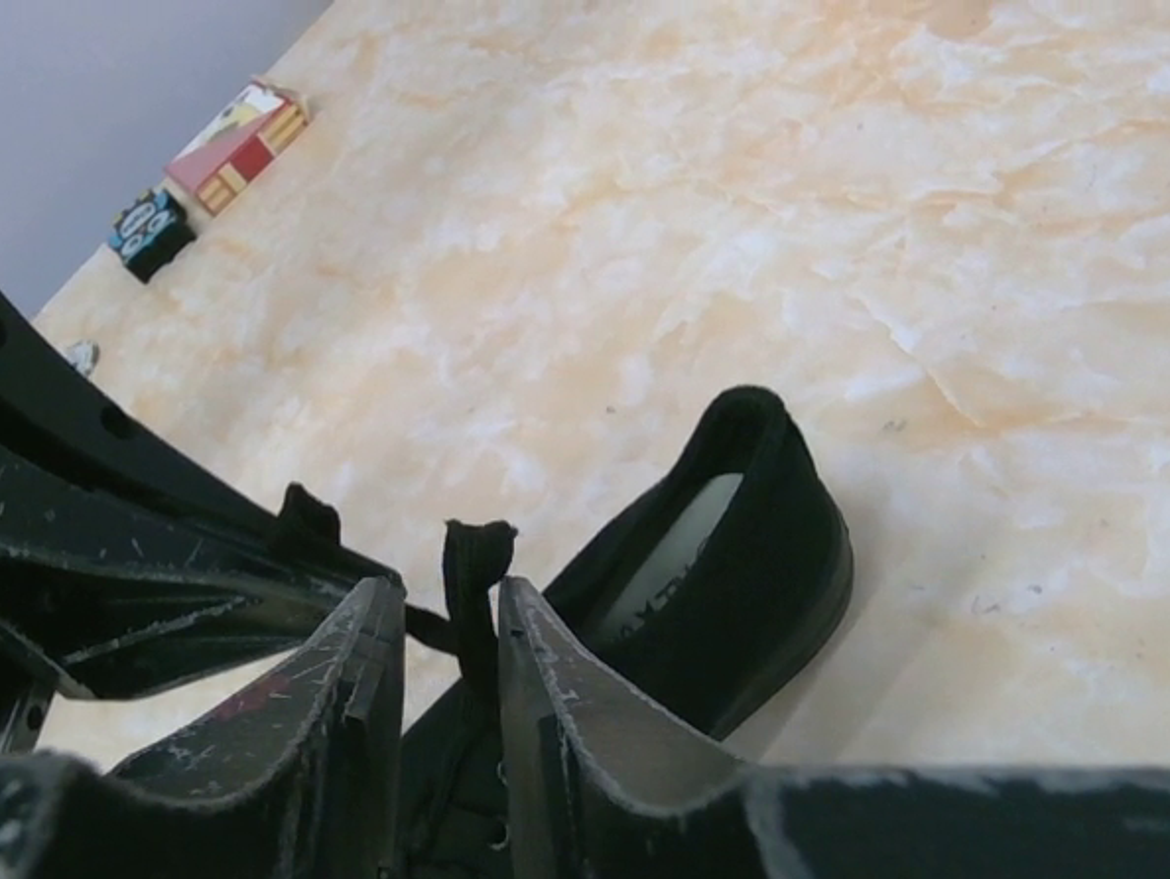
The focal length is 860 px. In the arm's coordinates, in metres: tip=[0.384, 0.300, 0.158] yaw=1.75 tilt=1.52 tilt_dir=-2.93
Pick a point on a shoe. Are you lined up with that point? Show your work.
Shoe: pixel (704, 592)
Where the gripper would land if lowered vertically: (663, 807)
Error right in the image: about 0.032 m
Error up in the image: about 0.035 m
Image right, in the arm's axes = (cos(yaw), sin(yaw)) = (cos(1.75), sin(1.75)) = (-0.178, 0.984)
Image up, in the arm's axes = (-sin(yaw), cos(yaw)) = (-0.984, -0.178)
Move = error right * image right + error up * image up = 0.032 * (-0.178, 0.984) + 0.035 * (-0.984, -0.178) = (-0.040, 0.025) m
Target = tip + move = (0.384, 0.300) + (-0.040, 0.025) = (0.344, 0.325) m
Distance to move = sqrt((-0.040)^2 + 0.025^2) = 0.047 m
Lined up (within 0.02 m)? 0.047 >= 0.02, so no
